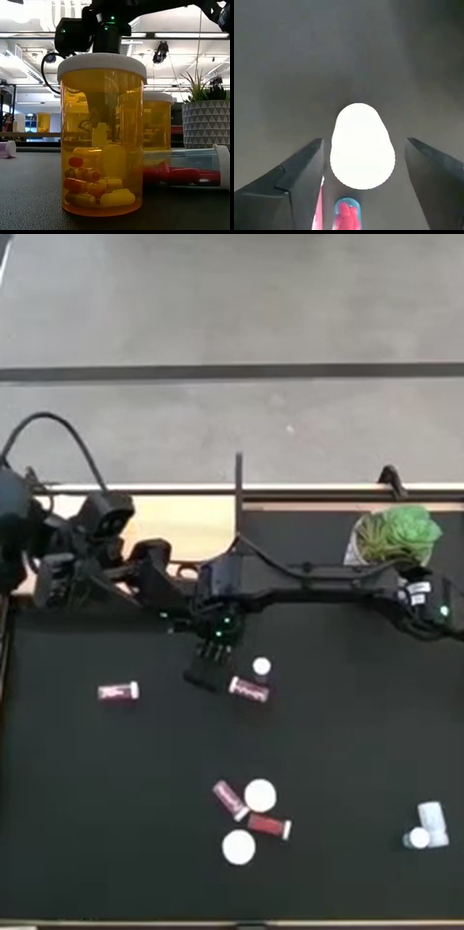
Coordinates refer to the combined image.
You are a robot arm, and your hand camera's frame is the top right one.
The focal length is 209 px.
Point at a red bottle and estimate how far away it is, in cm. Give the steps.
Pixel: (347, 216)
Endpoints: (334, 213), (360, 213)
Apparent span = 360 - 334 = 26 px
Actual span: about 2.1 cm
Depth = focal length * actual span / apparent span = 209 * 2.1 / 26 = 16.9 cm
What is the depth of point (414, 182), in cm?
9.5
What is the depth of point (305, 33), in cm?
14.8
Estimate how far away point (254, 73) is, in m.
0.155
